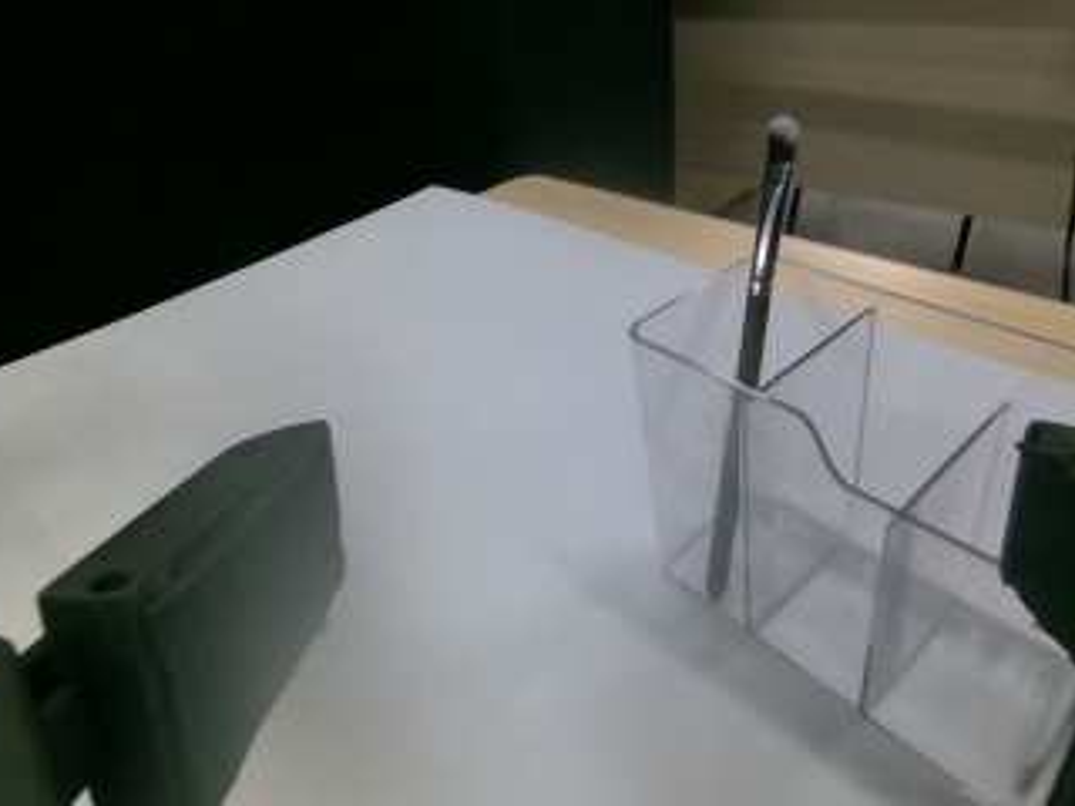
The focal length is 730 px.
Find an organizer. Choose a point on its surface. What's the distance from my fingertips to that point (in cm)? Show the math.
Where the fingertips would meet: pixel (664, 443), depth ≈ 11.2 cm
Organizer: pixel (807, 491), depth ≈ 17.7 cm
Forward = object depth − fingertip depth = 17.7 − 11.2 = 6.5 cm
Right of the fingertips ≈ 4.0 cm
Down from the fingertips ≈ 1.6 cm
Straight-line distance = √(forward² + right² + down²) = √(6.5² + 4.0² + 1.6²) = 7.8 cm
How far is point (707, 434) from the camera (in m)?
0.20
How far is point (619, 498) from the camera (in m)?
0.29
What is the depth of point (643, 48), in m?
1.22
